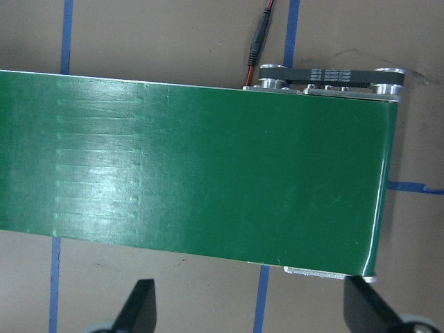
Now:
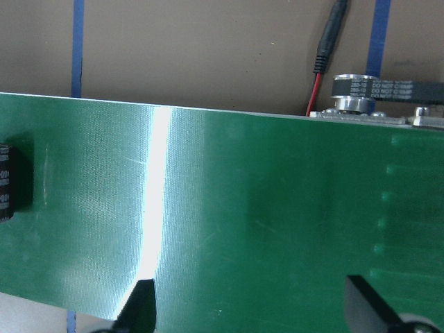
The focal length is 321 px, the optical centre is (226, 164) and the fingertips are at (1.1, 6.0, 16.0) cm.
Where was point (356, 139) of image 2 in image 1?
[272, 103]
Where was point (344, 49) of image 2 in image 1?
[267, 49]
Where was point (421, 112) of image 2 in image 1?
[310, 87]
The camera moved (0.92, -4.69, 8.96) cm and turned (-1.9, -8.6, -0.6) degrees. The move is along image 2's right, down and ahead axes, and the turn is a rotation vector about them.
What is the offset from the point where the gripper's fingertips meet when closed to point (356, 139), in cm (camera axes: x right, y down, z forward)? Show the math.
In image 1: (272, 103)
Lens distortion: small
With the camera's turn undone = (272, 103) rotated by (1.9, 8.6, 0.6) degrees = (324, 90)
Shift in y = 90 − 139 = -49 px
Pixels from centre = 90 − 164 = -74 px
Depth = (focal length × move down − pixels from centre × move ahead) / shift = (321 × (-4.69) − (-74) × 8.96) / (-49) = (-1505.49 − (-663.04)) / (-49) = -842.45 / (-49) = 17.2 cm
Right of the camera = (x − centre x) × depth / focal length = (356 − 226) × 17.2 / 321 = 7.0 cm
Down from the camera = (y − centre y) × depth / focal length = (139 − 164) × 17.2 / 321 = -1.3 cm
From the fingertips = (right, down, depth) − fingertips = (7.0, -1.3, 17.2) − (1.1, 6.0, 16.0) = (5.9, -7.3, 1.2) cm
Between the fingers? no
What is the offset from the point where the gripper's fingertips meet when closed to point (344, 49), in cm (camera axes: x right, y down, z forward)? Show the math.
In image 1: (267, 49)
Lens distortion: small
With the camera's turn undone = (267, 49) rotated by (1.9, 8.6, 0.6) degrees = (320, 34)
Shift in x = 320 − 344 = -24 px
Pixels from centre = 320 − 226 = 94 px
Depth = (focal length × move right − pixels from centre × move ahead) / shift = (321 × 0.92 − 94 × 8.96) / (-24) = (295.32 − 842.24) / (-24) = -546.92 / (-24) = 22.8 cm
Right of the camera = (x − centre x) × depth / focal length = (344 − 226) × 22.8 / 321 = 8.4 cm
Down from the camera = (y − centre y) × depth / focal length = (49 − 164) × 22.8 / 321 = -8.2 cm
From the fingertips = (right, down, depth) − fingertips = (8.4, -8.2, 22.8) − (1.1, 6.0, 16.0) = (7.3, -14.2, 6.8) cm
Between the fingers? no
